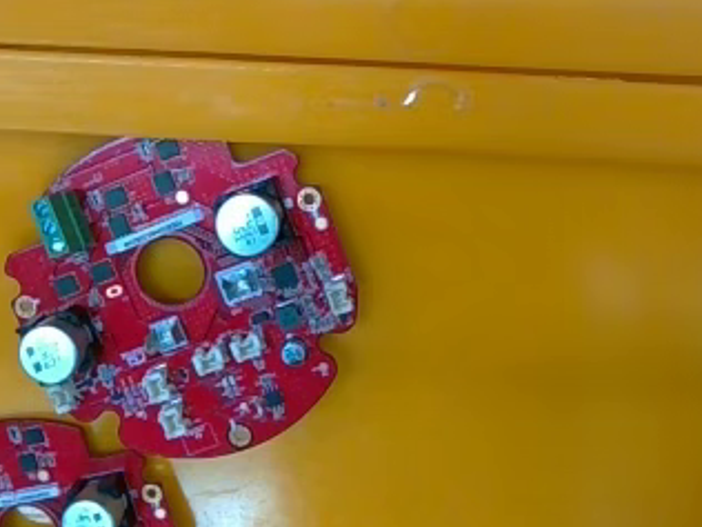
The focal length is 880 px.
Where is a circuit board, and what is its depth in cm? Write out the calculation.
Position in the image: (272, 261)
Opposite edges: (21, 290), (354, 307)
Size in pixels = sqrt((354 - 21)^2 + (307 - 290)^2) = 333 px
True size ≈ 9.2 cm
Depth = focal length * true size / size in pixels = 880 * 9.2 / 333 = 24.3 cm
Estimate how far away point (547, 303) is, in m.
0.247
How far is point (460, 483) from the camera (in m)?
0.271
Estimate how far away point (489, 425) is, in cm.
26.3
